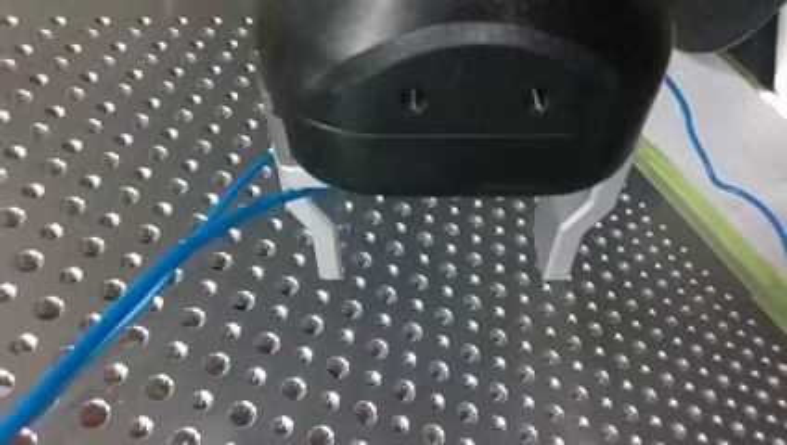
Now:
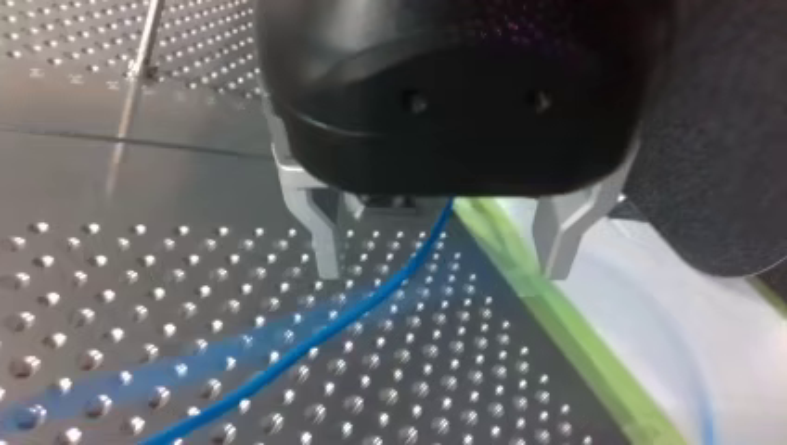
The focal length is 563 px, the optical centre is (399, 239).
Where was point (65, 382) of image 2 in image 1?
[250, 123]
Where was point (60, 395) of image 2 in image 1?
[251, 130]
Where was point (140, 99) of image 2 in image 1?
out of view
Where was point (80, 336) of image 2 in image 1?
[246, 95]
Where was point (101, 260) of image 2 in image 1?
[235, 44]
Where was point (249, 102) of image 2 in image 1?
out of view
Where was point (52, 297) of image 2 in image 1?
[216, 69]
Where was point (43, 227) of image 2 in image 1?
[185, 20]
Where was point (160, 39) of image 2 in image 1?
out of view
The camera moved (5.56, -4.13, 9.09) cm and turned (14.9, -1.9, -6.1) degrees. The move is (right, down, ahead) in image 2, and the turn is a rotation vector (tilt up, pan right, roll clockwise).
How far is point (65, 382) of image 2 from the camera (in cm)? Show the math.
In image 1: (250, 123)
Lens distortion: small
Corrected for the turn = (250, 123) rotated by (-14.9, 1.9, 6.1) degrees = (278, 257)
Disparity in x = 278 - 65 = 213 px
Pixels from centre = 278 - 399 = -121 px
Depth = (focal length * move right - pixels from centre * move ahead) / disparity = (563 * 5.56 - (-121) * 9.09) / 213 = (3130.28 - (-1099.89)) / 213 = 4230.17 / 213 = 19.9 cm
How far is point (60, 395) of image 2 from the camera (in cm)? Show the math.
In image 1: (251, 130)
Lens distortion: small
Corrected for the turn = (251, 130) rotated by (-14.9, 1.9, 6.1) degrees = (278, 264)
Disparity in x = 278 - 60 = 218 px
Pixels from centre = 278 - 399 = -121 px
Depth = (focal length * move right - pixels from centre * move ahead) / disparity = (563 * 5.56 - (-121) * 9.09) / 218 = (3130.28 - (-1099.89)) / 218 = 4230.17 / 218 = 19.4 cm
